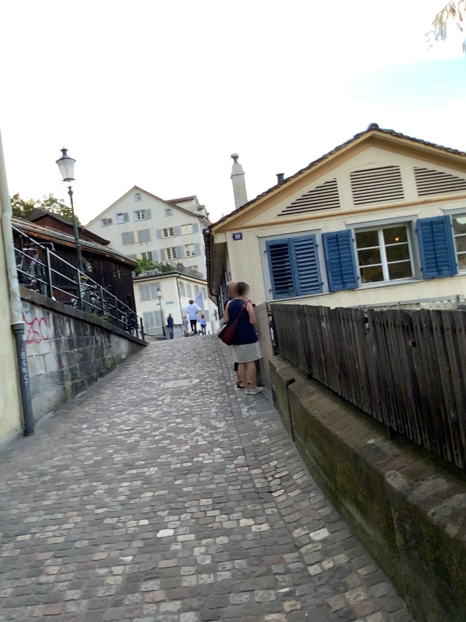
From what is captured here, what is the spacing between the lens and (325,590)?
7.97 ft

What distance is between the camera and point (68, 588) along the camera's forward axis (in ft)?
8.80

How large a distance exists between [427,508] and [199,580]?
133 centimetres

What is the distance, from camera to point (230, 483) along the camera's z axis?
3.91 meters

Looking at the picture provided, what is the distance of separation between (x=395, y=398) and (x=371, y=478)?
16.0 inches

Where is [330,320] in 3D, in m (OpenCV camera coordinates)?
(0.63, 0.11, 3.31)

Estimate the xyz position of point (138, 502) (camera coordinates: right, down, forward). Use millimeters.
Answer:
(-675, 1433, 3715)

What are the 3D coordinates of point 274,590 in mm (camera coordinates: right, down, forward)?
(205, 1381, 2486)

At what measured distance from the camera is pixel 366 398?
286cm

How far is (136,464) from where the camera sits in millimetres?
4598

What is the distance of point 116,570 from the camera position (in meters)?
2.80

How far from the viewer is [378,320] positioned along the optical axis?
2.44 m

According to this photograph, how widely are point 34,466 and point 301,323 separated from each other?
9.33 feet

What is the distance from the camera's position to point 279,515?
3262 mm

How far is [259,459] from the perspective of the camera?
14.4 feet

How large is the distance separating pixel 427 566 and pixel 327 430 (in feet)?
4.09
